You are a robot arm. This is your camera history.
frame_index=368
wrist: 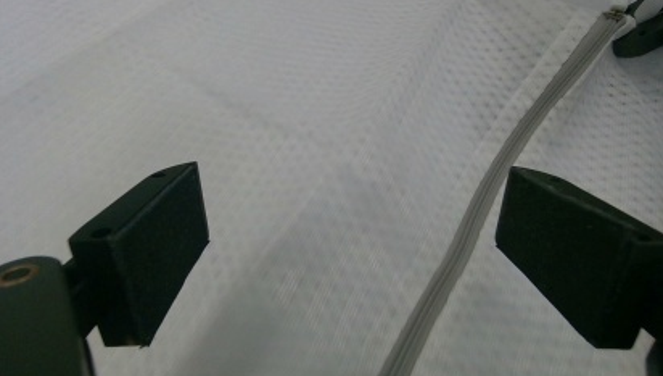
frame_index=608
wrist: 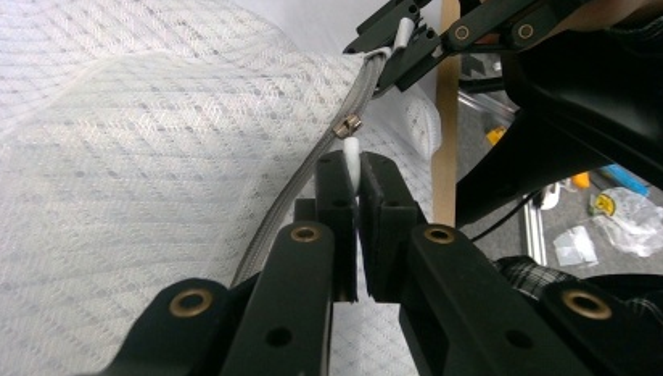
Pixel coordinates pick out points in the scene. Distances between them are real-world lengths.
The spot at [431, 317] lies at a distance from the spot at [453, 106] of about 19.6 cm.
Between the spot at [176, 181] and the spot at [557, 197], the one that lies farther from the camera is the spot at [557, 197].
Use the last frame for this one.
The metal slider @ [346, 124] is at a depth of 12.0 cm.
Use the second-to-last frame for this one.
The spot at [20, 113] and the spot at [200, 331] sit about 15.6 cm from each other.
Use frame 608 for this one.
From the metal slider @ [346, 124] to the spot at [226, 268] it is 6.8 cm.
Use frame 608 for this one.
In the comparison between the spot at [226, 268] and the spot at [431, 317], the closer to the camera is the spot at [431, 317].
